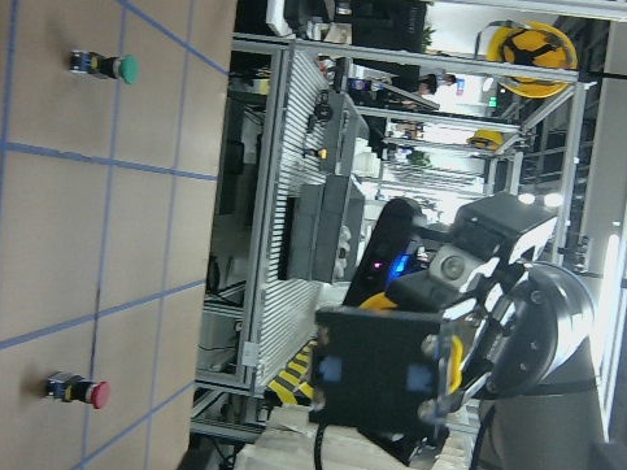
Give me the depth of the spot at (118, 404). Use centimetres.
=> 108.7 centimetres
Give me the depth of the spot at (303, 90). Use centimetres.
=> 221.9 centimetres
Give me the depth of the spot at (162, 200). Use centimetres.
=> 115.1 centimetres
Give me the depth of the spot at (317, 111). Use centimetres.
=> 248.5 centimetres
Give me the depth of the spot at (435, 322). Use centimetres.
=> 22.8 centimetres
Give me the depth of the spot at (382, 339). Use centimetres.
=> 23.2 centimetres
